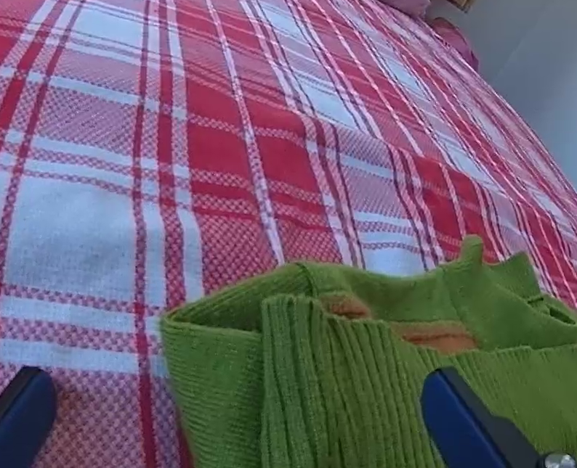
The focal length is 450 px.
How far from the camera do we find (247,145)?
21.6 centimetres

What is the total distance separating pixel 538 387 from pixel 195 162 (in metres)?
0.190

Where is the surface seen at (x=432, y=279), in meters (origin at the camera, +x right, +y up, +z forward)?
(0.070, -0.022, 0.209)

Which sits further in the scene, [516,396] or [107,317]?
[516,396]

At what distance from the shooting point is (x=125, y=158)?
167 mm

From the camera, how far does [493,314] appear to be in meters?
0.218

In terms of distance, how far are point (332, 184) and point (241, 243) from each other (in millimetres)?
83

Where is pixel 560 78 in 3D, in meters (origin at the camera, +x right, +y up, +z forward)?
(1.257, 0.701, 1.655)

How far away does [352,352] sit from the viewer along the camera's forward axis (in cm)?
12.3

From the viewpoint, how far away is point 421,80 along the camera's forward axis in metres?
0.527

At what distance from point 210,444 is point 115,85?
167mm

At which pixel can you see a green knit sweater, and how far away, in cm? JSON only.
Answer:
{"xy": [323, 438], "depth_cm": 9.9}

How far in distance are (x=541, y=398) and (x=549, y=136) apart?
1.911 metres

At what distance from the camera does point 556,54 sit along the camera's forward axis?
5.501ft

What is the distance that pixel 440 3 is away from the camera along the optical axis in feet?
5.277

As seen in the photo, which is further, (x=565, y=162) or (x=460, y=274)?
(x=565, y=162)

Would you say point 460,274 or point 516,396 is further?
point 460,274

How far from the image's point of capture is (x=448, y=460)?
93 mm
